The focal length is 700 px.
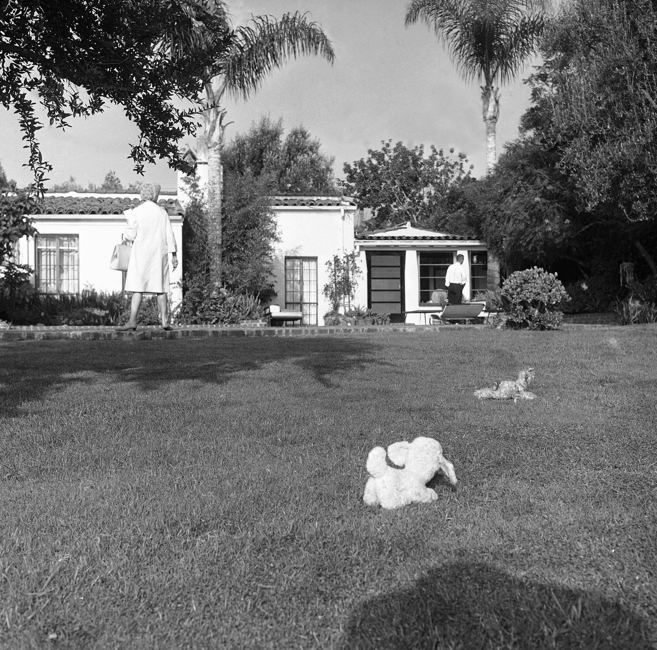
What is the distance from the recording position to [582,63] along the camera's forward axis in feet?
49.0

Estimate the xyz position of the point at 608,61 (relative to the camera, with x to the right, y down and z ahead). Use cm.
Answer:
(548, -514, 1370)

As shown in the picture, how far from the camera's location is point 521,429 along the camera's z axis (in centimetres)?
455

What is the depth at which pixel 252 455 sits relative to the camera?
153 inches

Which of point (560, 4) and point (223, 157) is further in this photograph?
point (223, 157)

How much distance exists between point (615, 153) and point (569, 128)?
2243mm

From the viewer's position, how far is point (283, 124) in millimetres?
33656

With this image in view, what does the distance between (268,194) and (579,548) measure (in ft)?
63.2

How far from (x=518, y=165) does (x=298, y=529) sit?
19.0m

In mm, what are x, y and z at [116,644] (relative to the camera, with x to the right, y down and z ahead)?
(-599, 903, 1982)

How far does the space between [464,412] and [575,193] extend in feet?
46.6

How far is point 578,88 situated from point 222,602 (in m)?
14.6

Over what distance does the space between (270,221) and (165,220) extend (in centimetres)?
924

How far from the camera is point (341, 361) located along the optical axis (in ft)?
24.9

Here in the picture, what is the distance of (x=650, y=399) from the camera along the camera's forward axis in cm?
558

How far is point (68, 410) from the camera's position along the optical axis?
16.5 ft

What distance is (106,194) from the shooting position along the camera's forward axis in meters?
20.9

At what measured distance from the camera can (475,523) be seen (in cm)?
284

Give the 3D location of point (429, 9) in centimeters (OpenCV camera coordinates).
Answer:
(326, -1019, 2264)

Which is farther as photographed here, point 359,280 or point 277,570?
point 359,280

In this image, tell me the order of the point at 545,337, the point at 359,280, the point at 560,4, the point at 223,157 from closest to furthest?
the point at 545,337 < the point at 560,4 < the point at 359,280 < the point at 223,157

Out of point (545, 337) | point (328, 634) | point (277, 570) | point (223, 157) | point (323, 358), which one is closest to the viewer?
point (328, 634)

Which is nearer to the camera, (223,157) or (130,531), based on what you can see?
(130,531)
